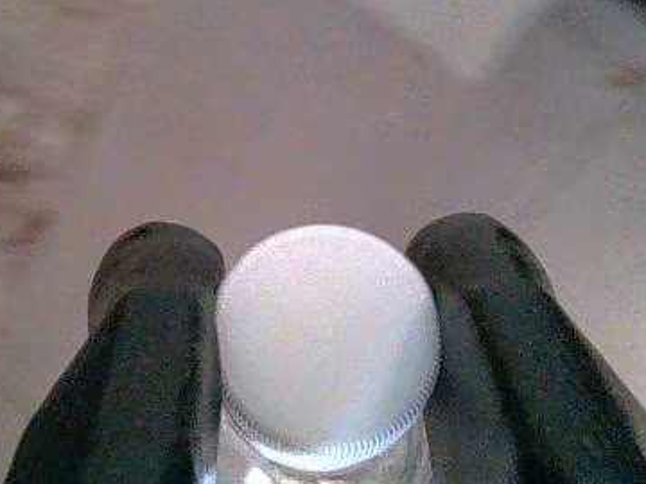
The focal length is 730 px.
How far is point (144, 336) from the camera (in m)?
0.072
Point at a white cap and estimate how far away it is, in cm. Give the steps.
Position in the image: (325, 312)
Edges: (328, 226), (328, 470)
Span in the image = 470 − 226 = 244 px
Actual span ≈ 2.8 cm
Depth = focal length × actual span / span in the image = 730 × 2.8 / 244 = 8.4 cm
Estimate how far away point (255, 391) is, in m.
0.080
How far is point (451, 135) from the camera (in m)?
0.614
